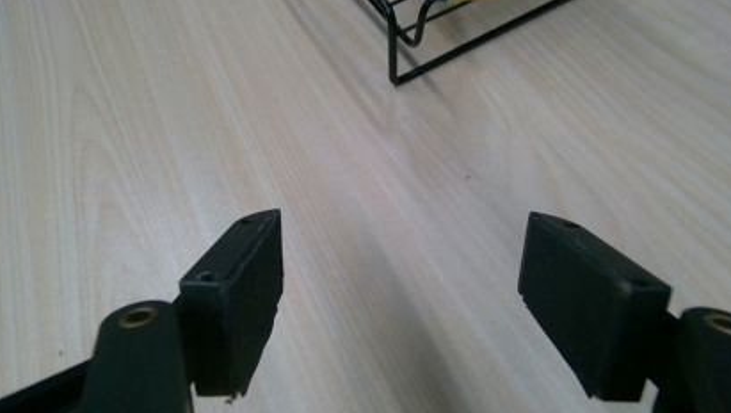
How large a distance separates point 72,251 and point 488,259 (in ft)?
0.603

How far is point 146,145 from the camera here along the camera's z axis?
196mm

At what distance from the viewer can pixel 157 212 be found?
0.179m

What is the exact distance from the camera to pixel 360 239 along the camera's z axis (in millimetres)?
167

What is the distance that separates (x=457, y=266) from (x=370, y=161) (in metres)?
0.063

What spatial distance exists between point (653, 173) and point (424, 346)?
0.127 meters

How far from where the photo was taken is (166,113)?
0.672ft

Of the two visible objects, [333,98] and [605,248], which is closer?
[605,248]

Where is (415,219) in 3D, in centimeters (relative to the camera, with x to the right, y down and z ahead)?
(2.2, 0.6, 16.9)

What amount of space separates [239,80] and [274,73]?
0.065 feet

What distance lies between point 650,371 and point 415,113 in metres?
0.148

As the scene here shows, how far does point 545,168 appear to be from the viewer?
0.578ft

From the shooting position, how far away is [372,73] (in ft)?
0.677

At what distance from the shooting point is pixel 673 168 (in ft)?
0.558

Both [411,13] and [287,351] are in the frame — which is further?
[411,13]

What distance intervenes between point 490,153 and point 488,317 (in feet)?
0.246

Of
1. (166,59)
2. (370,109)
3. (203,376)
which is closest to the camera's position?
(203,376)

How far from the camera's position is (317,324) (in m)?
0.153

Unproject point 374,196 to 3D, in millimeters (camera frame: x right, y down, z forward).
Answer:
(4, -4, 175)

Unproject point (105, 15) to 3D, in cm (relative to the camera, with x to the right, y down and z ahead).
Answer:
(-16.5, -12.2, 24.3)

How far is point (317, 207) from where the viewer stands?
0.575ft

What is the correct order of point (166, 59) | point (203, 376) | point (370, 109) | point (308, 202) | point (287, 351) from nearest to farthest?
point (203, 376), point (287, 351), point (308, 202), point (370, 109), point (166, 59)

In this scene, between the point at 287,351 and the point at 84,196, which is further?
the point at 84,196
